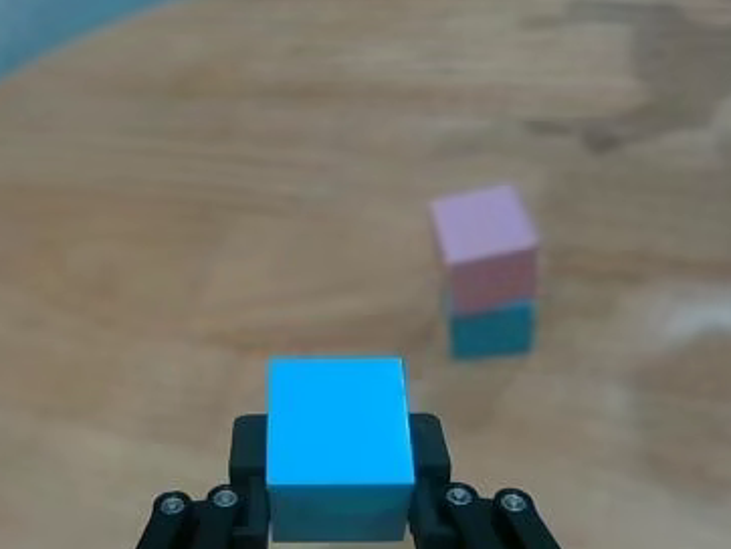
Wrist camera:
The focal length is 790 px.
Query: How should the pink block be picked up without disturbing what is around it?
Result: Grip its sides gently and lift straight up
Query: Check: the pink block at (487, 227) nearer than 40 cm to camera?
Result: Yes
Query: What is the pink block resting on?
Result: The pink block is resting on top of a teal-blue block.
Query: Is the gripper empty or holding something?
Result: Holding something
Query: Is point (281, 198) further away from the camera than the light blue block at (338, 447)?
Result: Yes
